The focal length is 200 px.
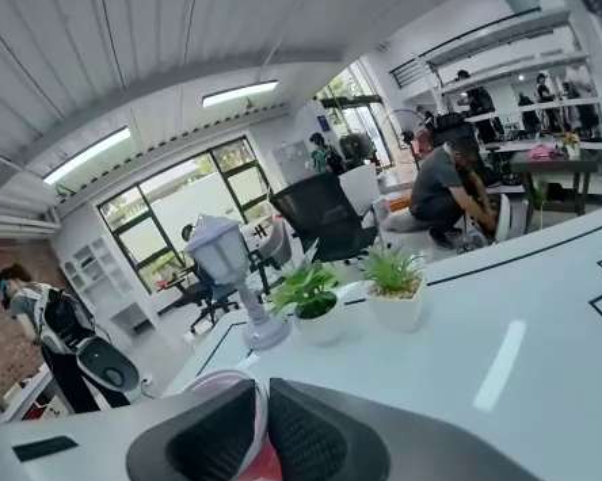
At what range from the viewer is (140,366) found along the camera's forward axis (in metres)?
1.681

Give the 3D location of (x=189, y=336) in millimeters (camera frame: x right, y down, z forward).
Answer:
(-1322, 1130, 2030)

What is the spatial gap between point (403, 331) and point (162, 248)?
14.062 feet

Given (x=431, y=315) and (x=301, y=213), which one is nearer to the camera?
(x=431, y=315)

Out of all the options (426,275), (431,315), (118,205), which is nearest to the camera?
(431,315)

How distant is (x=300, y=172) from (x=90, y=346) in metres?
4.421

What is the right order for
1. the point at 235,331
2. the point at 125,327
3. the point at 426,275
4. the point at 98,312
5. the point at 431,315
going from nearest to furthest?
the point at 431,315
the point at 426,275
the point at 235,331
the point at 98,312
the point at 125,327

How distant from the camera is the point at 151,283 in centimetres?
329.4

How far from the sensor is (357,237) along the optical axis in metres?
1.301

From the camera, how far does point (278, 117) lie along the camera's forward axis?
181.67 inches

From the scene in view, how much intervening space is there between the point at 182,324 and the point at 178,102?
3280mm

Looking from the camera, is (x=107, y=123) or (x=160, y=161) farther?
(x=160, y=161)

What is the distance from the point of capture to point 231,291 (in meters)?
1.693

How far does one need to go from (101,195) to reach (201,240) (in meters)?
4.448

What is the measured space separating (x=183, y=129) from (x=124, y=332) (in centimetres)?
382.9

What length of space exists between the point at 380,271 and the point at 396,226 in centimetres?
238.7

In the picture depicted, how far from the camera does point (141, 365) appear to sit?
67.06 inches

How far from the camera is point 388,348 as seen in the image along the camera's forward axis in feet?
0.602

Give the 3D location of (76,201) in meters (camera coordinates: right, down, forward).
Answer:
(-3.884, -0.944, 2.408)

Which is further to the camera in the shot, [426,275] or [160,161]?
[160,161]

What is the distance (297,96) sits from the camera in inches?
171.41

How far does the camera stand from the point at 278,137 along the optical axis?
4.558m

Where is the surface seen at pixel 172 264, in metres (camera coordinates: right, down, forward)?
(-2.498, 0.411, 3.523)
